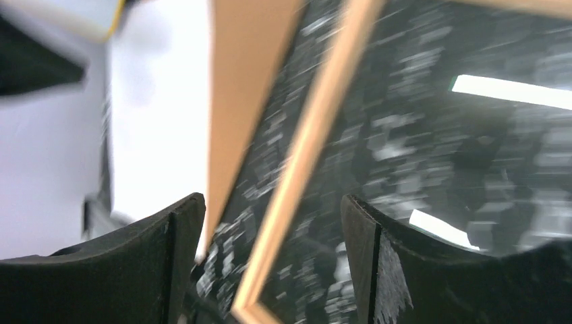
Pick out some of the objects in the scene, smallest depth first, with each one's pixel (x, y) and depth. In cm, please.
wooden frame: [327, 92], 30.7 cm
brown cardboard sheet: [252, 38], 35.5 cm
white board: [160, 60], 47.3 cm

